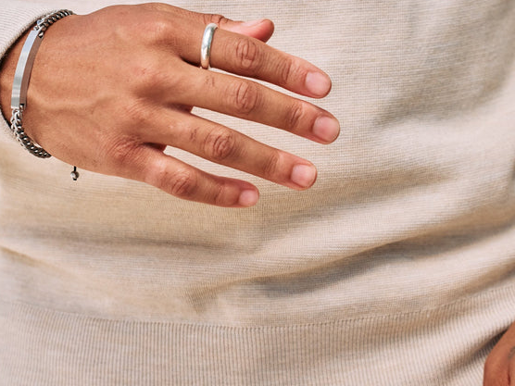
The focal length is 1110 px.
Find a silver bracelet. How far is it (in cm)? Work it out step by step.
Location: (23, 83)
Opposite edges: (27, 148), (38, 18)
Apparent span = sqrt((38 - 27)^2 + (148 - 18)^2) = 130 px
True span: about 7.0 cm
Depth = focal length * true span / apparent span = 1110 * 7.0 / 130 = 59.8 cm
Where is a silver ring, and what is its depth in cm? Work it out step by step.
Location: (207, 44)
Opposite edges: (203, 68), (211, 23)
Apparent span = sqrt((211 - 203)^2 + (68 - 23)^2) = 46 px
True span: about 2.2 cm
Depth = focal length * true span / apparent span = 1110 * 2.2 / 46 = 53.1 cm
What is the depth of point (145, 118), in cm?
54.8
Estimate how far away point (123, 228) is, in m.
0.712
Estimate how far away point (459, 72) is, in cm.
70.6
